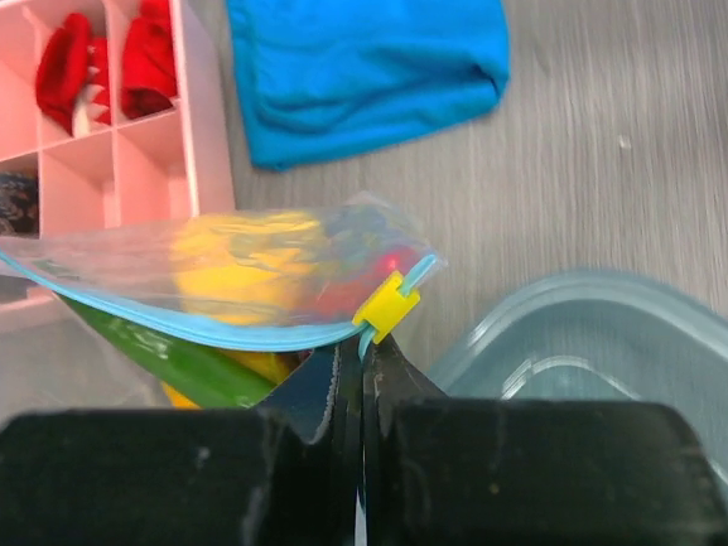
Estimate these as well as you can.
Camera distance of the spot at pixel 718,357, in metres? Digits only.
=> 0.237
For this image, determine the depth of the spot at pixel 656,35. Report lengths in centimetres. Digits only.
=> 34.9
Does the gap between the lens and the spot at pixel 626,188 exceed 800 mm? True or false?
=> False
